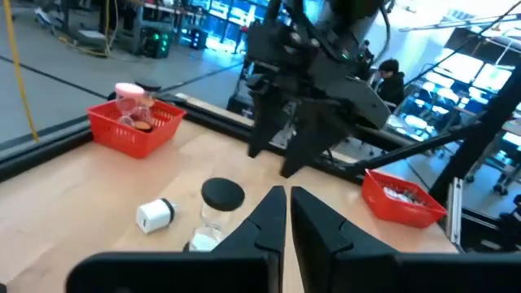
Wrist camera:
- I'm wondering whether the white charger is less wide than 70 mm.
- yep
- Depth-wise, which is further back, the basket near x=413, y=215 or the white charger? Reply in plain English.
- The basket sits farther back.
